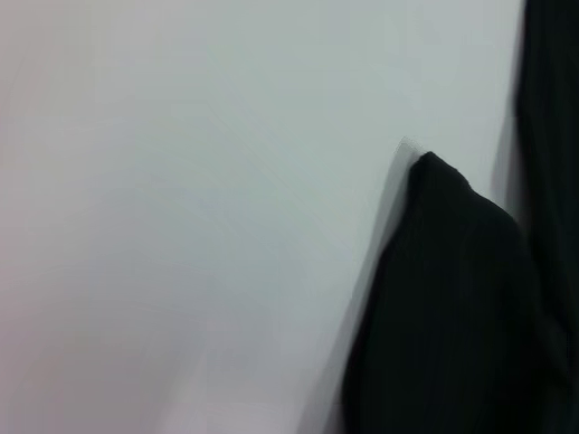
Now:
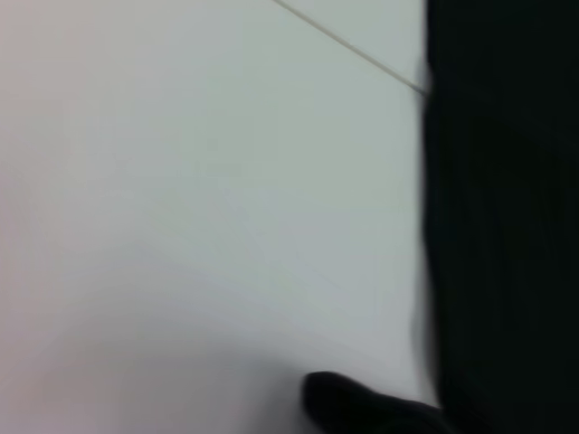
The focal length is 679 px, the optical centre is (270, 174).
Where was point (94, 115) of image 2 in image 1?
out of view
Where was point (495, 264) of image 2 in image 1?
[573, 158]
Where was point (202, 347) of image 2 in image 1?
[304, 128]
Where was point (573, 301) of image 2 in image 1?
out of view
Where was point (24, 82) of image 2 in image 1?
out of view
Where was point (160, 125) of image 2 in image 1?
out of view
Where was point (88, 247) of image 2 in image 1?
out of view
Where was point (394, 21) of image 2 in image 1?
out of view
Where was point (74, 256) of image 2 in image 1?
out of view
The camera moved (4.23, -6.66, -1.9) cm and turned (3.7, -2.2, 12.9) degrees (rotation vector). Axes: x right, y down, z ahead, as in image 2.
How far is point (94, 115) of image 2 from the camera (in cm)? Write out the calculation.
Match in image 1: out of view, so can't triangulate
Depth by eye ~ 26.5 cm
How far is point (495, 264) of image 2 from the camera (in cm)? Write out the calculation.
Match in image 1: (573, 158)
Lens distortion: small
With the camera's turn undone = (573, 158) rotated by (-3.7, 2.2, -12.9) degrees = (597, 130)
Disparity in y = 130 - 264 = -134 px
Pixels from centre = 130 - 174 = -44 px
Depth = (focal length * move down - pixels from centre * move ahead) / disparity = (679 * (-6.66) - (-44) * (-1.9)) / (-134) = (-4522.14 - 83.6) / (-134) = -4605.74 / (-134) = 34.4 cm
